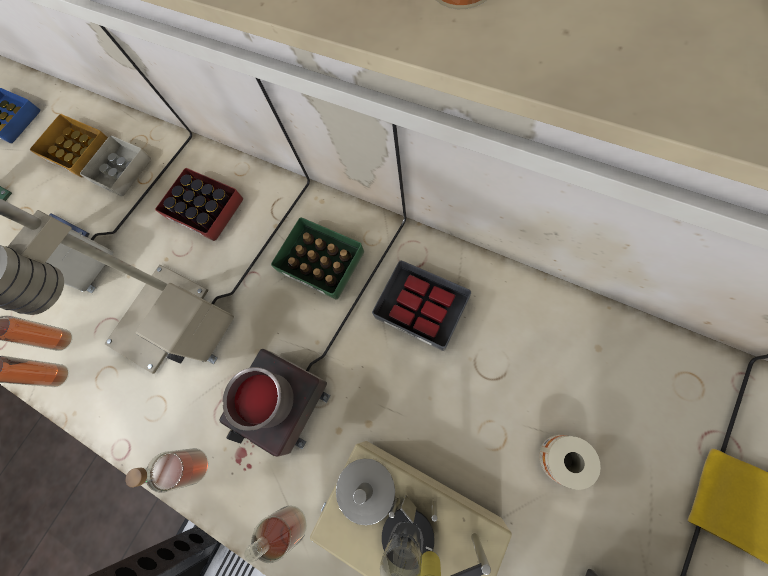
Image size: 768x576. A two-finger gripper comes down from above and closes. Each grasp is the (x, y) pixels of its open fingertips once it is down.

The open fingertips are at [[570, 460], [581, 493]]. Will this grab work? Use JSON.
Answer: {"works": true}

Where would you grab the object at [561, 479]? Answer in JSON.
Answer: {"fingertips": [[564, 490], [568, 463]]}

